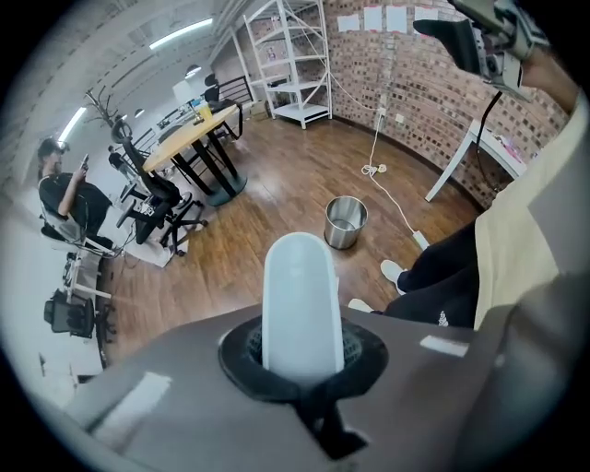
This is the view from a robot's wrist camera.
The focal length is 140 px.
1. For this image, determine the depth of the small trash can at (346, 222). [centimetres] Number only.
100.7
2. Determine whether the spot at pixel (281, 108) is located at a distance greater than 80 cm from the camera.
yes
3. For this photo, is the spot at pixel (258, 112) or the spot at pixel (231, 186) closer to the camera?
spot at pixel (231, 186)
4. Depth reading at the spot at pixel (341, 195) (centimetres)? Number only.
116.2
